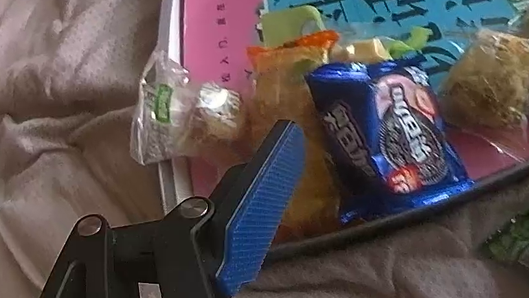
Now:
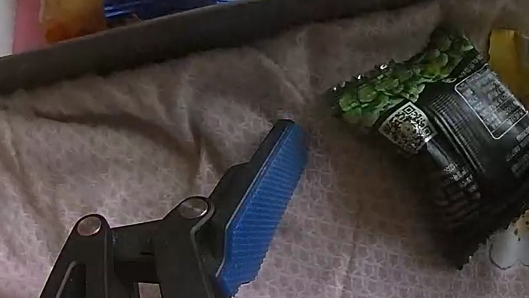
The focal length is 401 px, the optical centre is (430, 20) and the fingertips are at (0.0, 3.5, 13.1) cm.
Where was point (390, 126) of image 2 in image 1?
[525, 258]
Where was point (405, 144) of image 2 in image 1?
out of view
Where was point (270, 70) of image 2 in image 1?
[448, 235]
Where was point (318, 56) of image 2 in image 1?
[476, 221]
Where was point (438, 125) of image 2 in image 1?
out of view
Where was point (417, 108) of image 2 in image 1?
out of view
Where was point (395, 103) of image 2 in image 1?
[526, 243]
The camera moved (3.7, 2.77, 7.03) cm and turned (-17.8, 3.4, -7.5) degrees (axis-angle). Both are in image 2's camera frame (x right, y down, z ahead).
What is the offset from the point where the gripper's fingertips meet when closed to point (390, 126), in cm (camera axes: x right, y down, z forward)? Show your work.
Same point in image 1: (525, 258)
Lens distortion: too large to triangulate
Depth: about 11.3 cm
Right of the camera = (x - centre x) * depth / focal length = (390 - 430) * 11.3 / 401 = -1.1 cm
Down from the camera = (y - centre y) * depth / focal length = (126 - 20) * 11.3 / 401 = 3.0 cm
Offset = (right, down, depth) - fingertips = (-1.1, 3.0, 11.3) - (0.0, 3.5, 13.1) = (-1.1, -0.5, -1.8) cm
If I closed now, would that point be between the fingertips? yes
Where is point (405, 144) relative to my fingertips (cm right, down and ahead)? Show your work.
Same point in image 1: out of view, so can't triangulate
Depth: about 11.2 cm
Right of the camera = (x - centre x) * depth / focal length = (405 - 430) * 11.2 / 401 = -0.7 cm
Down from the camera = (y - centre y) * depth / focal length = (144 - 20) * 11.2 / 401 = 3.5 cm
Offset = (right, down, depth) - fingertips = (-0.7, 3.5, 11.2) - (0.0, 3.5, 13.1) = (-0.7, 0.0, -1.9) cm
If I closed now, would that point be between the fingertips? yes
